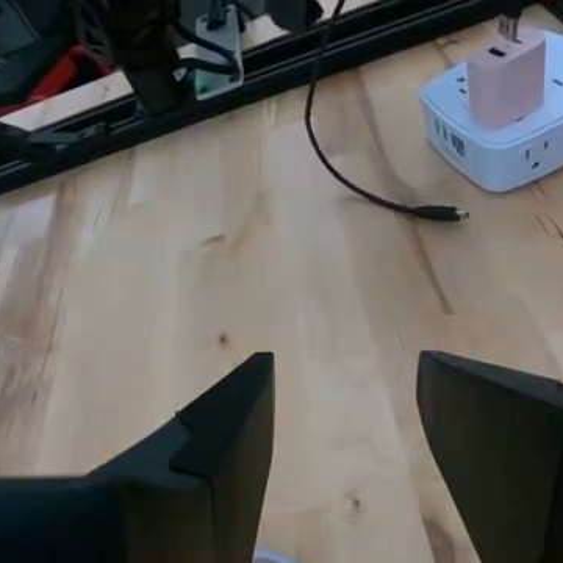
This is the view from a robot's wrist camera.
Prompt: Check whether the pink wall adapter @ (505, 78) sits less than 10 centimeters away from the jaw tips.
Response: No

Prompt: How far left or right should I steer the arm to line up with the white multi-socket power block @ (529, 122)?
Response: Right 13.2 centimeters

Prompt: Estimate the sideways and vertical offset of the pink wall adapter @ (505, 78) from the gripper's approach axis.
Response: Right 11.1 centimeters, then up 6.5 centimeters

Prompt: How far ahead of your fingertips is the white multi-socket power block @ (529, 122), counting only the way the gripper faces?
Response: Approx. 22.8 centimeters

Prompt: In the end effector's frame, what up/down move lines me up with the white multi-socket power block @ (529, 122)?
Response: Up 4.0 centimeters

